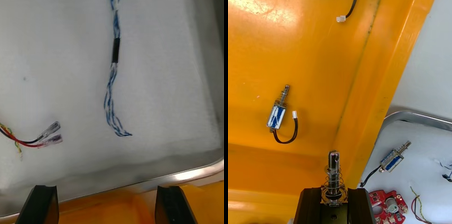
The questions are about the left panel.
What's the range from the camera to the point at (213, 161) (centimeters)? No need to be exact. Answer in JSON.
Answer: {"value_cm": 19}
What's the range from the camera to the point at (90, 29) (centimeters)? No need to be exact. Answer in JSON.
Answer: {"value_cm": 17}
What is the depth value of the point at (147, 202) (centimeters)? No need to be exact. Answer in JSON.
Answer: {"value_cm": 24}
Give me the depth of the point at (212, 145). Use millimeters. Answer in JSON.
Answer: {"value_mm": 199}
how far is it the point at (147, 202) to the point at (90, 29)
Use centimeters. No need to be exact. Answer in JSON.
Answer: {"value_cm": 18}
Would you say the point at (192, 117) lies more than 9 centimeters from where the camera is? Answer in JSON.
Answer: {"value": true}
